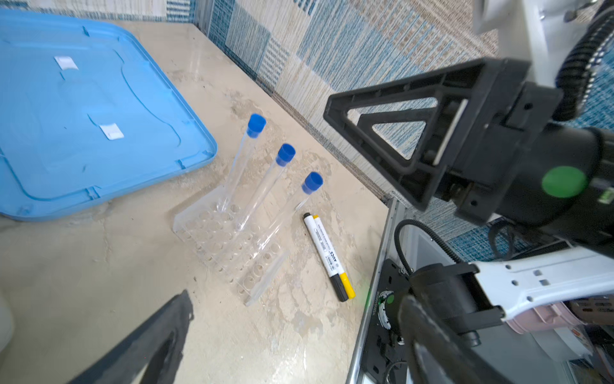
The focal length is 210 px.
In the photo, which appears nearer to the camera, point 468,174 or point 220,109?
point 468,174

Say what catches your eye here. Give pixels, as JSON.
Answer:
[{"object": "clear rack", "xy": [229, 245]}]

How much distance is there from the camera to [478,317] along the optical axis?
244 mm

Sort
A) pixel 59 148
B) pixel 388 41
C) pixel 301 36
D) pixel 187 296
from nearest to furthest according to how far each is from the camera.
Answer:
pixel 187 296 → pixel 59 148 → pixel 388 41 → pixel 301 36

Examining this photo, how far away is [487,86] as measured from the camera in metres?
0.087

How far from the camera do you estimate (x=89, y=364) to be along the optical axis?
0.186m

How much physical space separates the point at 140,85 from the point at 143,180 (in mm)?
188

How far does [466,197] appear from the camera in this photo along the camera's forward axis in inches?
4.31

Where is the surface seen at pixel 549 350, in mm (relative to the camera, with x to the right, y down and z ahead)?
(614, 371, 518)

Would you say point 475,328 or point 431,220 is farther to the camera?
point 431,220

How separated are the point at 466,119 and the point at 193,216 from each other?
30.6cm

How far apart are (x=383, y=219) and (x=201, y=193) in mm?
405

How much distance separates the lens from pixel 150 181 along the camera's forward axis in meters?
0.286

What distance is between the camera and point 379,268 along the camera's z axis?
1.372 feet

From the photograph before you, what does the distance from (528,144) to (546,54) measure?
5.7 centimetres

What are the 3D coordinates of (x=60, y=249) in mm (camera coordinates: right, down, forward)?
(-236, 61, 216)

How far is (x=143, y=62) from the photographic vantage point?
1.330 feet

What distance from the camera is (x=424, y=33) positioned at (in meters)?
0.414
